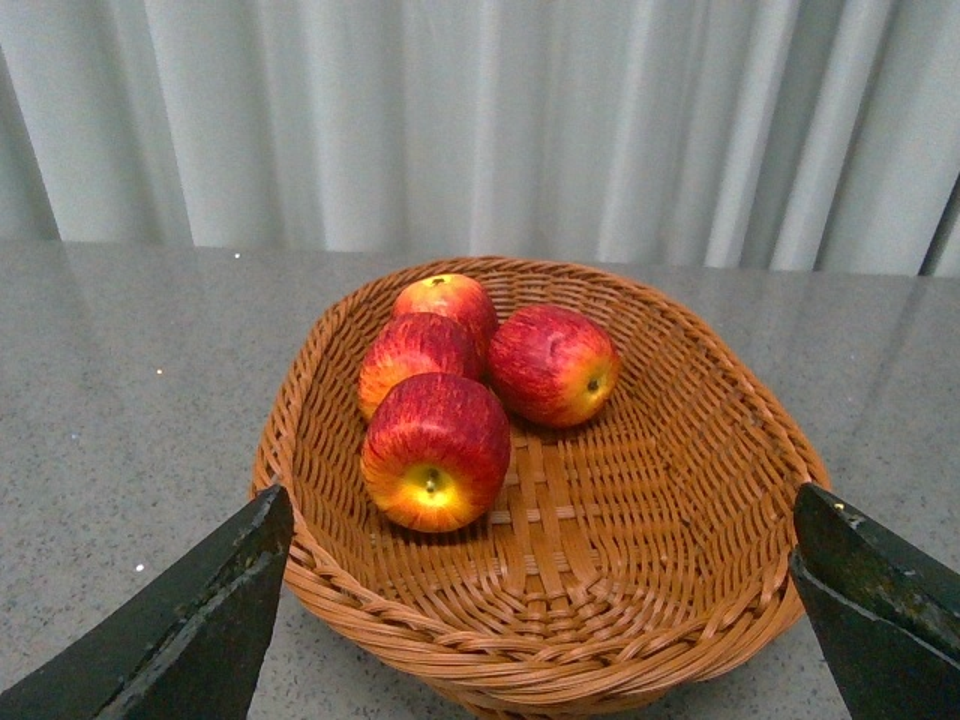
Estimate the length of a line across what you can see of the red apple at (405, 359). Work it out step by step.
Actual span ≈ 6.4 cm
Opposite edges: (359, 377), (470, 335)
Apparent span = √((470 - 359)² + (377 - 335)²) = 119 px
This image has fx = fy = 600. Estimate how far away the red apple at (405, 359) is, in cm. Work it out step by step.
Depth = focal length · actual span / apparent span = 600 · 6.4 / 119 = 32.3 cm
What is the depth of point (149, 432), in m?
0.362
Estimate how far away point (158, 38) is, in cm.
55.6
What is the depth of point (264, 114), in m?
0.631
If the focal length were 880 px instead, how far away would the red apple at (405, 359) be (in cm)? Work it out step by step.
Depth = focal length · actual span / apparent span = 880 · 6.4 / 119 = 47.3 cm
